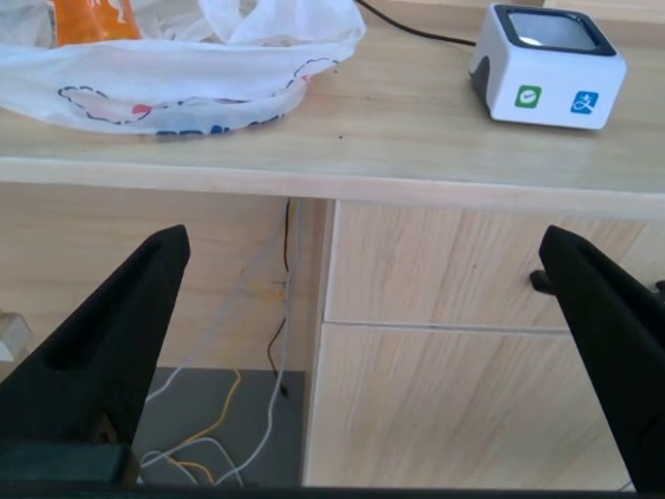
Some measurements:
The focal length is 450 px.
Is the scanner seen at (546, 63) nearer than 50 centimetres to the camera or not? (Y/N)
Y.
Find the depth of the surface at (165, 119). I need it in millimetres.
301 millimetres.
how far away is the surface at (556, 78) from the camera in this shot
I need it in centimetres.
34.2 centimetres.
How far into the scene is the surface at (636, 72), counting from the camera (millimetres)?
492 millimetres.
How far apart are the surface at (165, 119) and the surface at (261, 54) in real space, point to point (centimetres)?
8.2 centimetres.
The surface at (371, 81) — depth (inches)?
16.3 inches.
